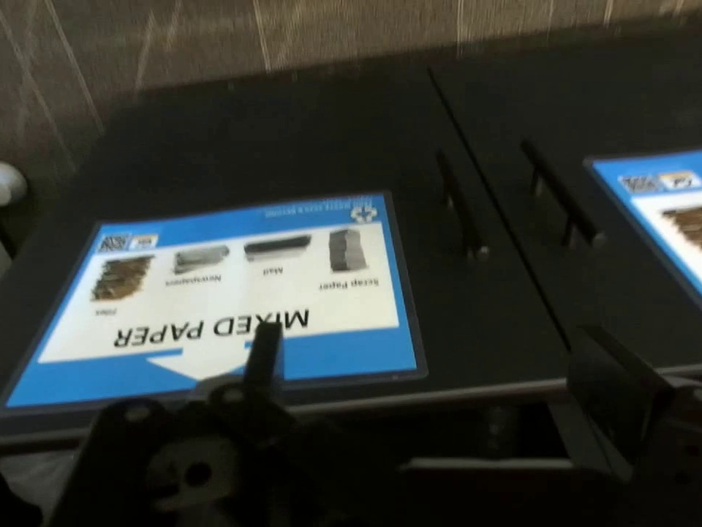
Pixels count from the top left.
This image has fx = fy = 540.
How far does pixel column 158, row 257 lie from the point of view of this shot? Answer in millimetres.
That's 470 millimetres.

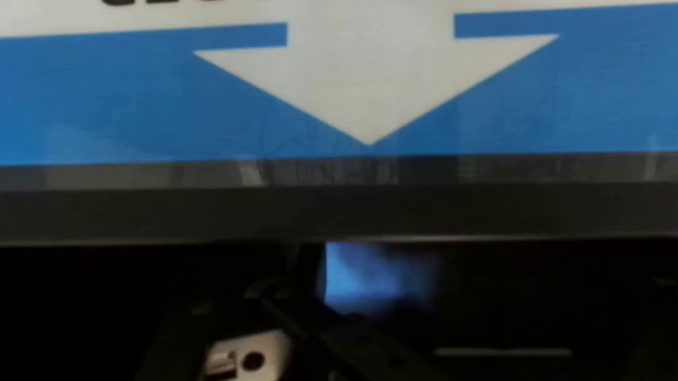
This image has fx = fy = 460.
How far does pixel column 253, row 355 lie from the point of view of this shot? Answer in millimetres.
That's 115 millimetres.

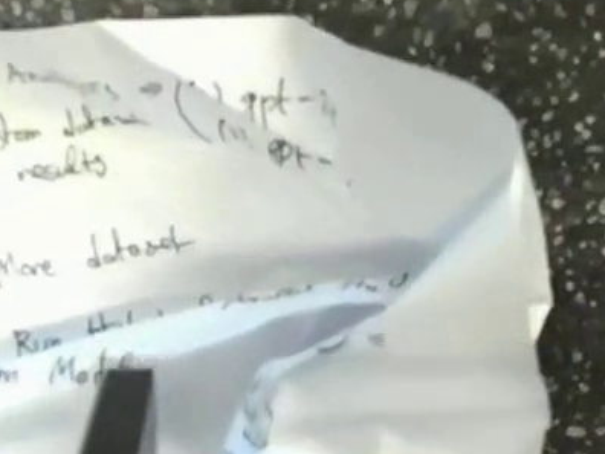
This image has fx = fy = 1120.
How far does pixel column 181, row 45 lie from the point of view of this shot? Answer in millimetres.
That's 195 millimetres.

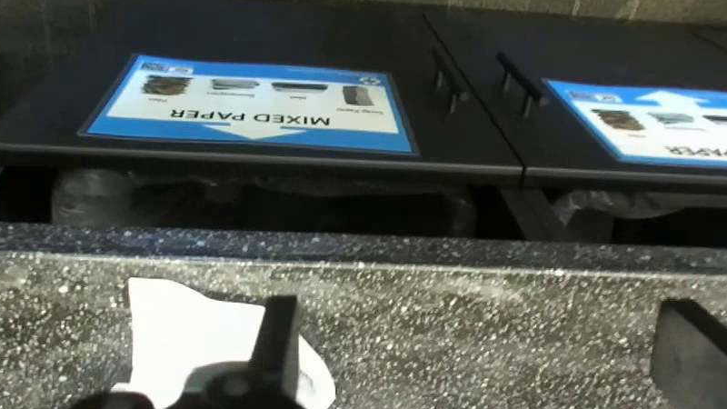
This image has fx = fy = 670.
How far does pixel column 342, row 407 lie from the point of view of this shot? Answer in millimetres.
That's 462 millimetres.

